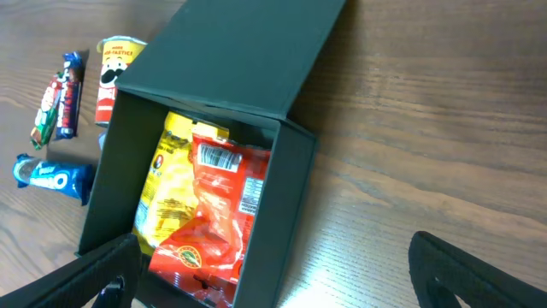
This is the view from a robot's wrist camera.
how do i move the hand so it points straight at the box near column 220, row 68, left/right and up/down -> Go 0.045 metres left and 0.037 metres up.
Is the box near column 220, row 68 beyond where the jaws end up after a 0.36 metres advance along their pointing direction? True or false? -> false
